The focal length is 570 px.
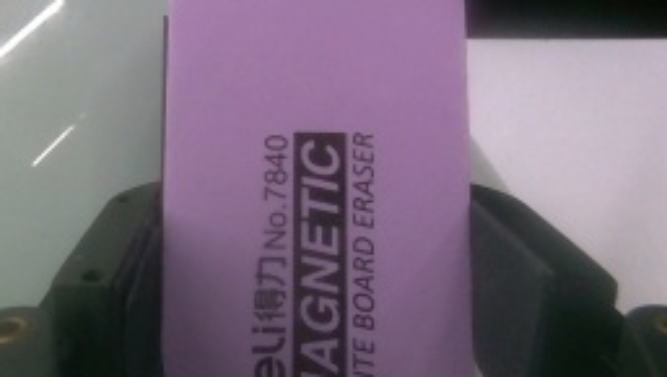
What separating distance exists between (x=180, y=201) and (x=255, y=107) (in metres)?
0.02

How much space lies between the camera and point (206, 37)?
8.1 centimetres

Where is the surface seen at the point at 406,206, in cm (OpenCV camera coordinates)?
(1.0, 0.3, 8.4)

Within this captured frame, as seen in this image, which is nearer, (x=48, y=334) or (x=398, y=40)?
(x=48, y=334)

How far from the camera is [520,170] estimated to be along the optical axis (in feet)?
1.31

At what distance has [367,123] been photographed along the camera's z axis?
0.08m

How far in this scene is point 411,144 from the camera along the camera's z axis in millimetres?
85

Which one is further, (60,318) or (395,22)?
(395,22)

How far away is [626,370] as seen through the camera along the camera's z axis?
0.222ft

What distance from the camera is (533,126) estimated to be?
1.396 ft

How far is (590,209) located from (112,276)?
347mm

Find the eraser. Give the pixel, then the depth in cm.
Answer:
(315,219), 8.1 cm

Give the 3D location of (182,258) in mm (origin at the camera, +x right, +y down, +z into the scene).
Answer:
(-22, 10, 78)

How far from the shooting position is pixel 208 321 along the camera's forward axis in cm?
7.8

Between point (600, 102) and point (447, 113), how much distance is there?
37.7 centimetres

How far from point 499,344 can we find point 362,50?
4.6 centimetres

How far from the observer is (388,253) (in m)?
0.08
